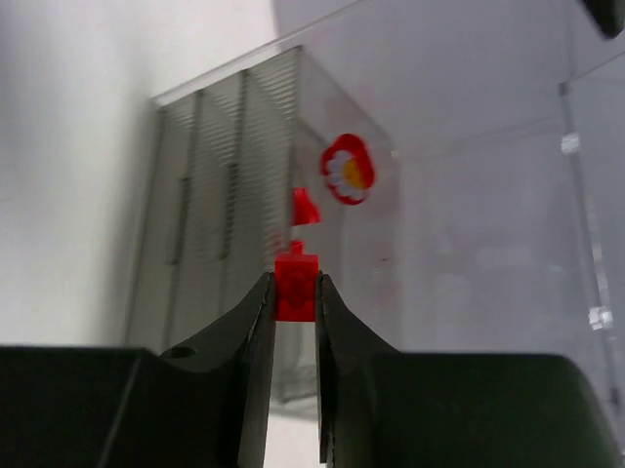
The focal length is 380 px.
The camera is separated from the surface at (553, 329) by 33 cm.
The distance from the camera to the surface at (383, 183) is 40 cm.
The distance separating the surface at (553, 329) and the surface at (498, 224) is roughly 10 cm.
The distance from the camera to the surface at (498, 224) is 36 cm.
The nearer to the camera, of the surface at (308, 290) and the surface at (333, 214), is the surface at (308, 290).
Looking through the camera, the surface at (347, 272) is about 41 cm away.
